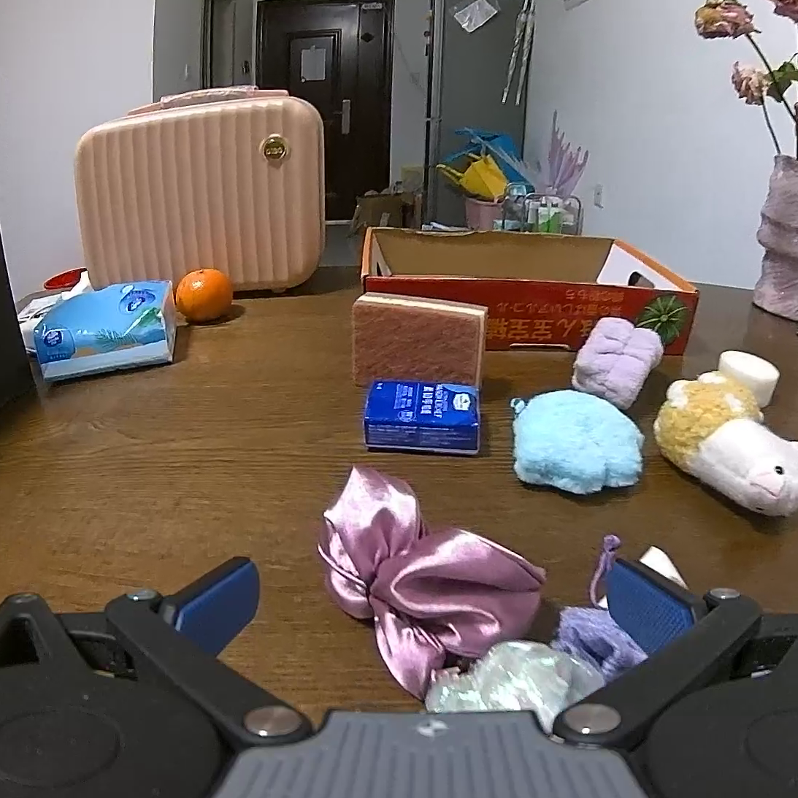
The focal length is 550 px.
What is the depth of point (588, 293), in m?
0.474
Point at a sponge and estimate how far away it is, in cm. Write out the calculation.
Pixel: (402, 336)
Opposite edges: (352, 340), (484, 340)
Apparent size = 484 - 352 = 132 px
Actual size ~ 10.0 cm
Depth = focal length * actual size / apparent size = 550 * 10.0 / 132 = 41.7 cm
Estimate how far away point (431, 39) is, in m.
2.545
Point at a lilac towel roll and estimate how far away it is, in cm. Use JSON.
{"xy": [613, 366], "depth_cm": 40.0}
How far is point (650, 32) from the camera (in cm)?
129.5
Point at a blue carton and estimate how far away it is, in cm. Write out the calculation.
Pixel: (407, 415)
Opposite edges: (364, 413), (479, 420)
Apparent size = sqrt((479 - 364)**2 + (420 - 413)**2) = 115 px
Actual size ~ 7.3 cm
Depth = focal length * actual size / apparent size = 550 * 7.3 / 115 = 34.9 cm
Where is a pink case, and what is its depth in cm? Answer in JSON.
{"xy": [204, 178], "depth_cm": 52.6}
